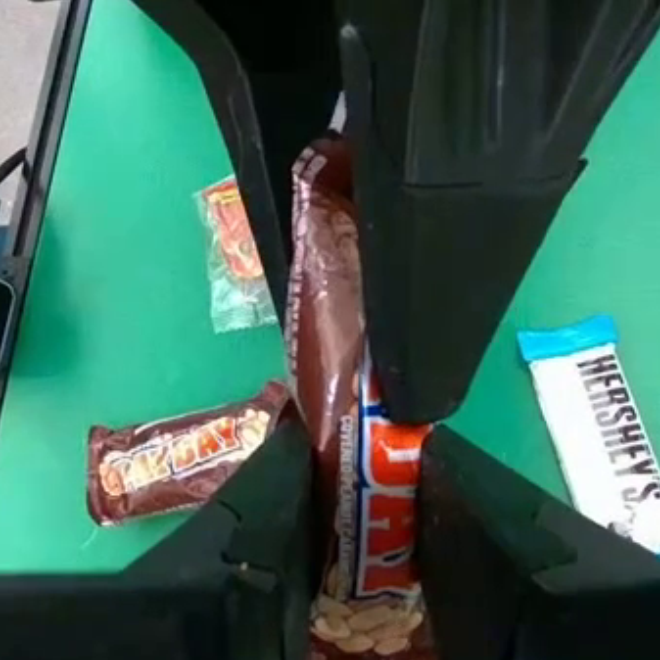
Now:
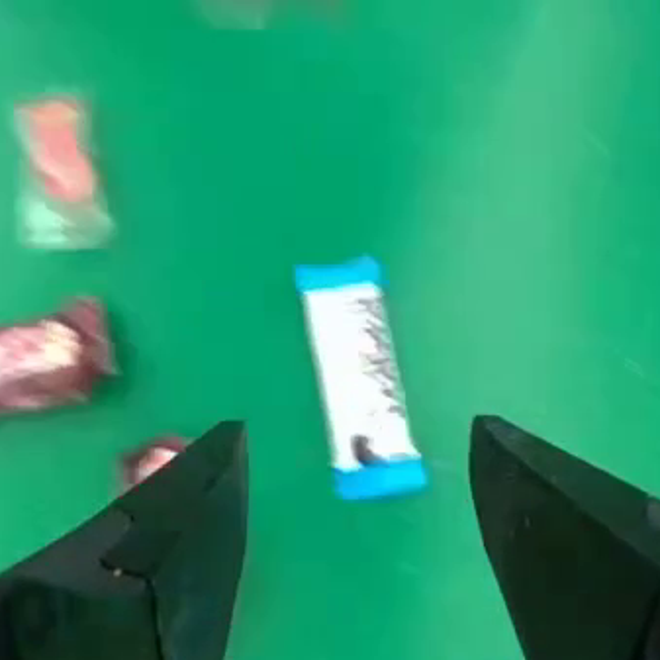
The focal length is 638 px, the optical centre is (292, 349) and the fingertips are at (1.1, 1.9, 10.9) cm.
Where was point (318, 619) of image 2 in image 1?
out of view
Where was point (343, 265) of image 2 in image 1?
[573, 328]
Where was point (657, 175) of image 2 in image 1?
out of view
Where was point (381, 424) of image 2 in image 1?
[637, 507]
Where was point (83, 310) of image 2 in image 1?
[281, 394]
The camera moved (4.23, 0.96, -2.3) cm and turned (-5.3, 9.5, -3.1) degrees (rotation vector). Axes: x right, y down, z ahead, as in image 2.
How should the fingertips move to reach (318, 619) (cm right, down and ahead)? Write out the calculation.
Match in image 1: out of view, so can't triangulate
Depth: about 25.1 cm
Right of the camera = (x - centre x) * depth / focal length = (318 - 292) * 25.1 / 638 = 1.0 cm
Down from the camera = (y - centre y) * depth / focal length = (619 - 349) * 25.1 / 638 = 10.6 cm
From the fingertips = (right, down, depth) - fingertips = (1.0, 10.6, 25.1) - (1.1, 1.9, 10.9) = (-0.1, 8.7, 14.2) cm
If I closed now, would that point be between the fingertips? no
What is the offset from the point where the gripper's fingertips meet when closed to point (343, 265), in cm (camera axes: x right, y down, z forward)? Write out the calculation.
Match in image 1: (573, 328)
Lens distortion: small
Without the rotation = (573, 328) rotated by (5.3, -9.5, 3.1) degrees = (458, 283)
Parallax in x = 458 - 343 = 115 px
Pixels from centre = 458 - 292 = 166 px
Depth = (focal length * move right - pixels from centre * move ahead) / parallax = (638 * 4.23 - 166 * (-2.3)) / 115 = (2698.74 - (-381.8)) / 115 = 3080.54 / 115 = 26.8 cm
Right of the camera = (x - centre x) * depth / focal length = (343 - 292) * 26.8 / 638 = 2.1 cm
Down from the camera = (y - centre y) * depth / focal length = (265 - 349) * 26.8 / 638 = -3.5 cm
From the fingertips = (right, down, depth) - fingertips = (2.1, -3.5, 26.8) - (1.1, 1.9, 10.9) = (1.0, -5.4, 15.9) cm
If I closed now, would that point be between the fingertips? no
